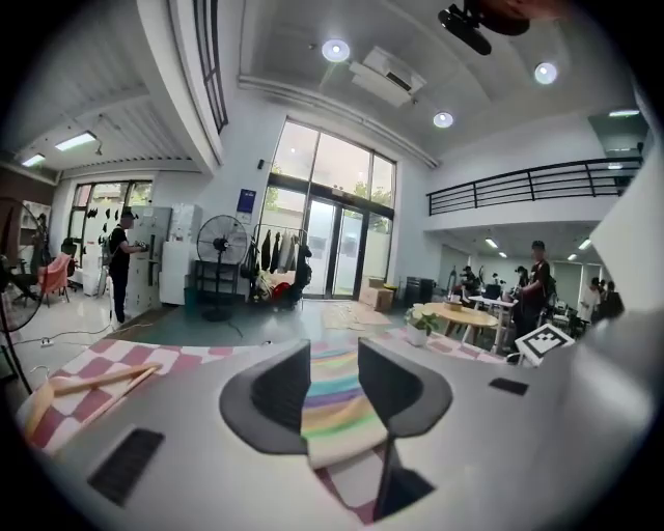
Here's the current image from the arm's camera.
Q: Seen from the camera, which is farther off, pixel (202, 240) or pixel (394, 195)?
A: pixel (394, 195)
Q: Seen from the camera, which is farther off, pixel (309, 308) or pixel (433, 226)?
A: pixel (433, 226)
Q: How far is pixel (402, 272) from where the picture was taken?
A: around 14.3 ft
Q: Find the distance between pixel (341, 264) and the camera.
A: around 12.8 ft
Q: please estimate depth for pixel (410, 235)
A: around 14.6 ft
